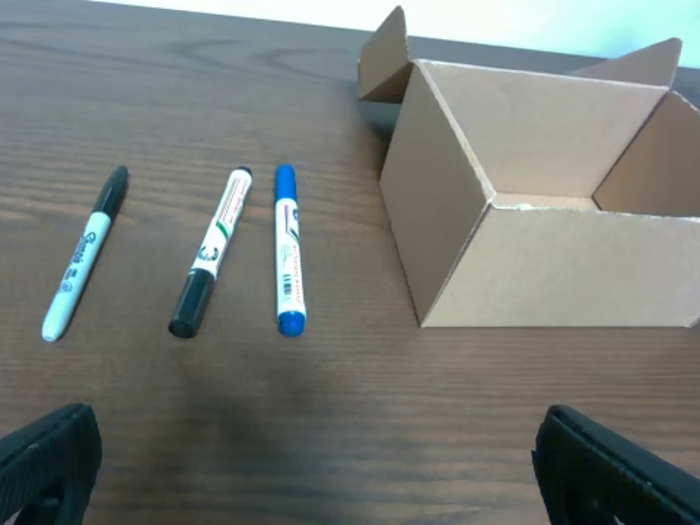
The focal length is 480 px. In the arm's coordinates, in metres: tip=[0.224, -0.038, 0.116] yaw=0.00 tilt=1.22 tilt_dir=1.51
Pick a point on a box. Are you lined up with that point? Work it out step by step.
Box: pixel (588, 194)
Spot straight below the gripper: below the picture
Offset right in the picture: about 0.256 m
Offset up in the picture: about 0.279 m
Picture right, in the arm's axes = (cos(yaw), sin(yaw)) = (cos(0.00), sin(0.00)) = (1.000, 0.000)
Picture up, in the arm's axes = (-sin(yaw), cos(yaw)) = (0.000, 1.000)
Move = offset right * picture right + offset up * picture up = 0.256 * (1.000, 0.000) + 0.279 * (0.000, 1.000) = (0.256, 0.279) m
Target = tip + move = (0.224, -0.038) + (0.256, 0.279) = (0.480, 0.241) m
Length of the move = sqrt(0.256^2 + 0.279^2) = 0.379 m
Lined up (within 0.02 m)? 0.379 >= 0.02, so no
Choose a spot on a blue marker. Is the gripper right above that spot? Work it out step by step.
Blue marker: pixel (292, 312)
Spot straight below the gripper: below the picture
Offset right in the picture: about 0.006 m
Offset up in the picture: about 0.116 m
Picture right, in the arm's axes = (cos(yaw), sin(yaw)) = (cos(0.00), sin(0.00)) = (1.000, 0.000)
Picture up, in the arm's axes = (-sin(yaw), cos(yaw)) = (0.000, 1.000)
Move = offset right * picture right + offset up * picture up = 0.006 * (1.000, 0.000) + 0.116 * (0.000, 1.000) = (0.006, 0.116) m
Target = tip + move = (0.224, -0.038) + (0.006, 0.116) = (0.230, 0.078) m
Length of the move = sqrt(0.006^2 + 0.116^2) = 0.116 m
Lined up (within 0.02 m)? 0.116 >= 0.02, so no
